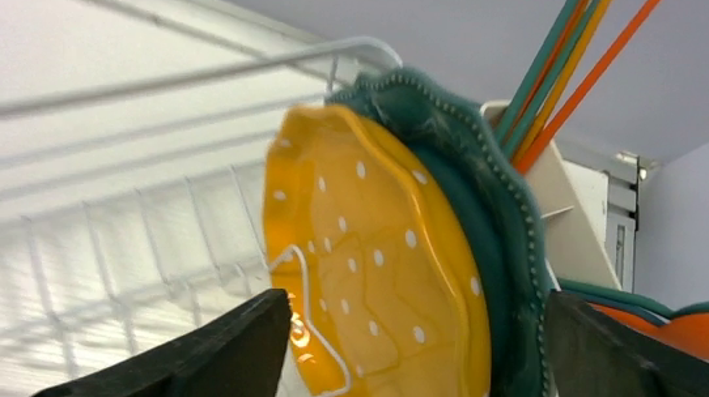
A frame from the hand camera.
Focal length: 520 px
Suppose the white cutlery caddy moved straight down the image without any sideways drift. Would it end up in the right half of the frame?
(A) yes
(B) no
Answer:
A
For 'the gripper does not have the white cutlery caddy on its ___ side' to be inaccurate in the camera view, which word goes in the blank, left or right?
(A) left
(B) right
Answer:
B
